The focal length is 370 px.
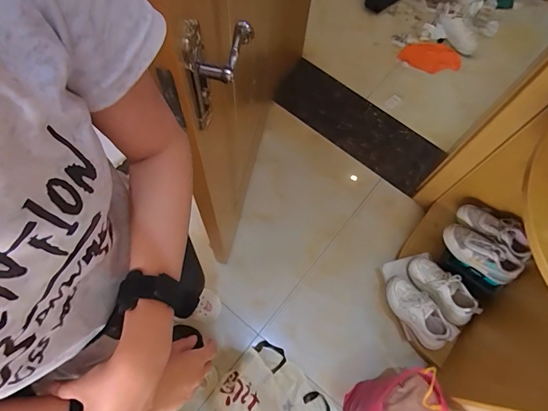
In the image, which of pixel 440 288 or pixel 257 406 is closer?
pixel 257 406

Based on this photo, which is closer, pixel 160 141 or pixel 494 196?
pixel 160 141

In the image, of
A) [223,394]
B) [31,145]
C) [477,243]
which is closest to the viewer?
[31,145]

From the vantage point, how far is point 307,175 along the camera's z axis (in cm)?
143.8

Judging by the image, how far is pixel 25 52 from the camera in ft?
0.642

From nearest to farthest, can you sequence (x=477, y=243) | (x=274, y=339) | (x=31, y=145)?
(x=31, y=145)
(x=477, y=243)
(x=274, y=339)

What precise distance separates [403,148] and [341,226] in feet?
1.377

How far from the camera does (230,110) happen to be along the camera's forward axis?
0.833 meters

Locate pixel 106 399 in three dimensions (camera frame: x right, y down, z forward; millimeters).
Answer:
(-139, 161, 308)

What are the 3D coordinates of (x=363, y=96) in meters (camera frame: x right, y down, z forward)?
(0.387, -0.470, 1.607)

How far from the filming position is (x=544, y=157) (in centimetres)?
68.3

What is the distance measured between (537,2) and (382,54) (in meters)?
0.773

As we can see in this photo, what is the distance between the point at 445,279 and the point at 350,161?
22.71 inches

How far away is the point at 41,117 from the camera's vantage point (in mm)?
205

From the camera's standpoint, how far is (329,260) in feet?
4.552

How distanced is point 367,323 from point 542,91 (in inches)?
33.75

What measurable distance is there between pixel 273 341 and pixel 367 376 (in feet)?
1.068

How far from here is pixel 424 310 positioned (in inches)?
43.37

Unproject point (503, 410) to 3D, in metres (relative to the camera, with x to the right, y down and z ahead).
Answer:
(0.490, 0.438, 0.796)

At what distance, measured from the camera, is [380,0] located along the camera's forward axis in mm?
1657

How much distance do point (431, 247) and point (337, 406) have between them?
0.605m

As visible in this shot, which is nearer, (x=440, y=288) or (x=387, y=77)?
(x=440, y=288)

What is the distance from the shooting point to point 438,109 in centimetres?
152.2
